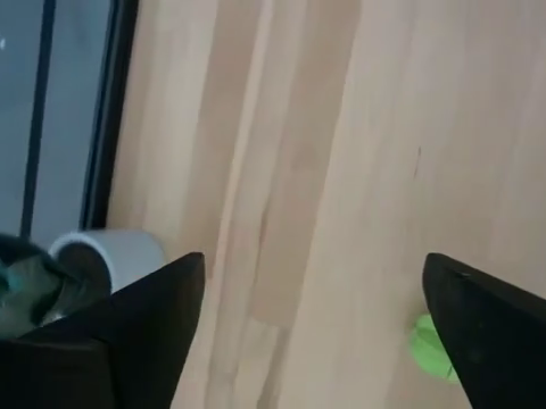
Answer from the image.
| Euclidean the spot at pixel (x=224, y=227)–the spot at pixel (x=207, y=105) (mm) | 126 |
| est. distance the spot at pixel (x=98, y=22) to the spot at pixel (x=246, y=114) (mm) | 1504 |
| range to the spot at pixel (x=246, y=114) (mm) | 363 |
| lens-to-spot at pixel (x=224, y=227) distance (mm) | 370 |
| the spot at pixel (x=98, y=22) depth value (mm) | 1518 |
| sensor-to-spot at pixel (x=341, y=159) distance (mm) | 333 |
